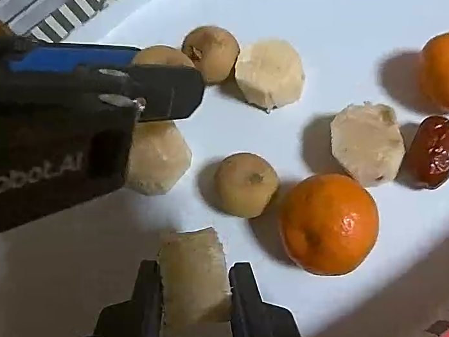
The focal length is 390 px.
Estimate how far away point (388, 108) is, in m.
0.132
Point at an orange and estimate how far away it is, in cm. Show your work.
Pixel: (326, 216)
Edge pixels: (328, 174), (328, 274)
Span in pixels = 274 - 174 = 100 px
Real span ≈ 3.3 cm
Distance = focal length * real span / span in pixels = 390 * 3.3 / 100 = 12.9 cm
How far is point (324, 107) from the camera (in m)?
0.163
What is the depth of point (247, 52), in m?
0.168
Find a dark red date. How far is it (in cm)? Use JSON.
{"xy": [430, 158], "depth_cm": 12.6}
